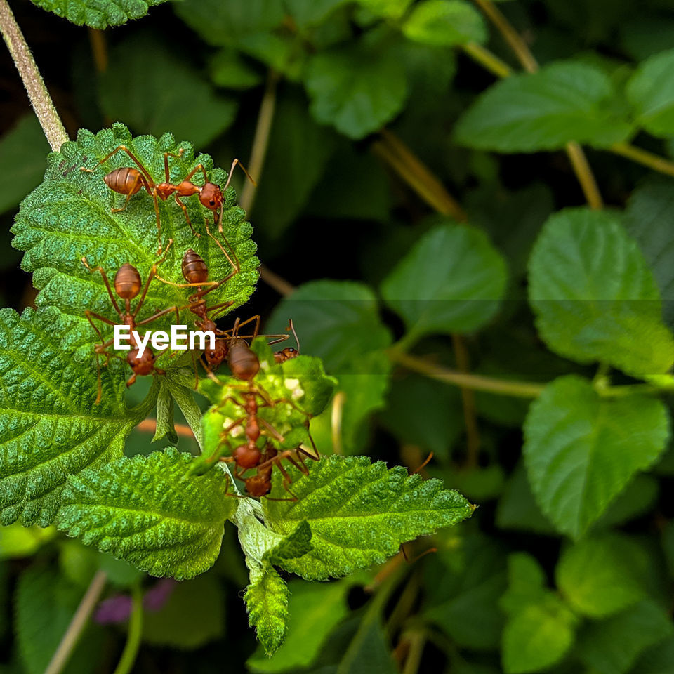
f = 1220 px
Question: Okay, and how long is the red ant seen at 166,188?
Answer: around 11 millimetres

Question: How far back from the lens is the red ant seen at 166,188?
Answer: around 81 millimetres

